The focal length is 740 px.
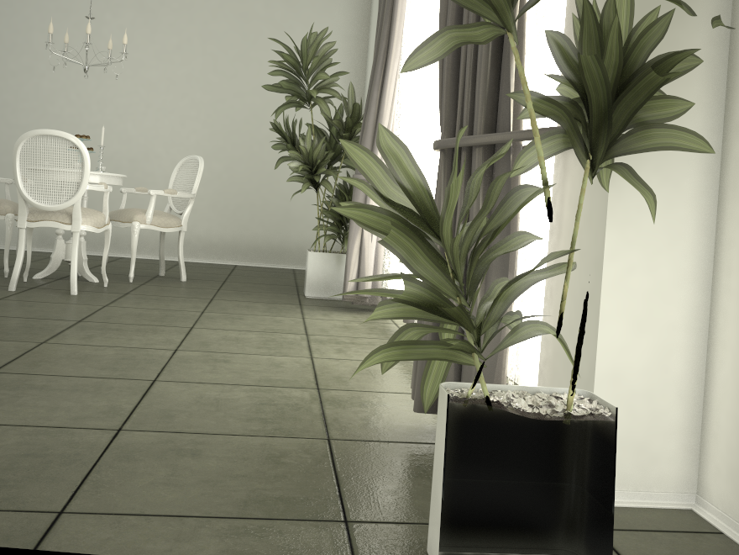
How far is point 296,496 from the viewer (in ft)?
6.05

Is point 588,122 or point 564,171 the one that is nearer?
point 588,122

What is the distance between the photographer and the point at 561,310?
1.48m

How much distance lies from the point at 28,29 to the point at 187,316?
16.5 feet

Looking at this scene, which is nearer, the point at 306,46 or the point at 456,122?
the point at 456,122

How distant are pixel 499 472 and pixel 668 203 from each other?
84 centimetres

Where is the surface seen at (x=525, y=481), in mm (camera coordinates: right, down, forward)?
(330, 429, 1628)

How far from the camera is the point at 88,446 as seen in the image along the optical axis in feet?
6.79

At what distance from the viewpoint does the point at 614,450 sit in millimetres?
1487

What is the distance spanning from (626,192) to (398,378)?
1.54 meters

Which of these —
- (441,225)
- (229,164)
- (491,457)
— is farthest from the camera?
(229,164)

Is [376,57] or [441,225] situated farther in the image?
[376,57]

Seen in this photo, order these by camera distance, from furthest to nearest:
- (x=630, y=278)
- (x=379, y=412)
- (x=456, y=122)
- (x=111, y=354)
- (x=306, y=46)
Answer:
1. (x=306, y=46)
2. (x=111, y=354)
3. (x=379, y=412)
4. (x=456, y=122)
5. (x=630, y=278)

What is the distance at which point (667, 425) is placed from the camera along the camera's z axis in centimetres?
198

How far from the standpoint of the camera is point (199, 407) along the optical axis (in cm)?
253

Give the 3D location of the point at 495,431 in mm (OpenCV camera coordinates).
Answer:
(265, 323, 1609)

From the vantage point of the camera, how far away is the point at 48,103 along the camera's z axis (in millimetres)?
7731

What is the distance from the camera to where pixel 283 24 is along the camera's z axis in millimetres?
7937

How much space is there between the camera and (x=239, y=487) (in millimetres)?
1871

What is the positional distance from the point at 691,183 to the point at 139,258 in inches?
271

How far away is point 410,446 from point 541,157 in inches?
43.9

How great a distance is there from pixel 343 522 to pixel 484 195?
105cm

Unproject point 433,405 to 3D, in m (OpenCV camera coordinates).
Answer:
(0.21, 0.41, 2.44)
